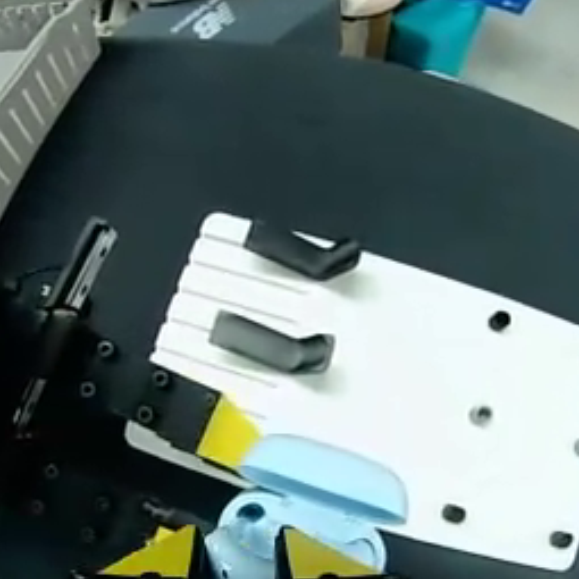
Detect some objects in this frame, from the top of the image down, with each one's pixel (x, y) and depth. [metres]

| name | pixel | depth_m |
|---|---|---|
| black plastic handle | [280, 246] | 0.274 |
| black plastic handle | [232, 332] | 0.262 |

